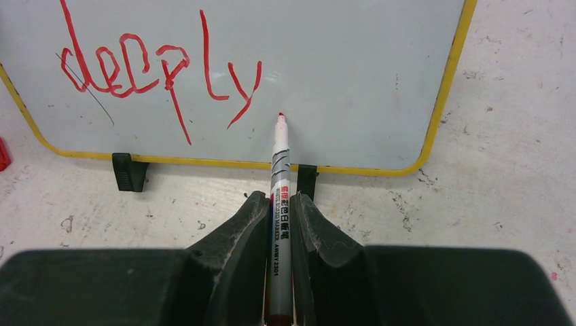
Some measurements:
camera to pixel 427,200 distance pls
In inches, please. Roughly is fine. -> ~9 in
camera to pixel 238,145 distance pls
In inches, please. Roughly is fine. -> ~8 in
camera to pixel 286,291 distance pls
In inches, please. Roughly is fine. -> ~4 in
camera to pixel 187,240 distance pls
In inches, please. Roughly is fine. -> ~9 in
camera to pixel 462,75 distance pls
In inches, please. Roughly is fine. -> ~10 in
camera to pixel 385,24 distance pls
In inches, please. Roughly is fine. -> ~6 in
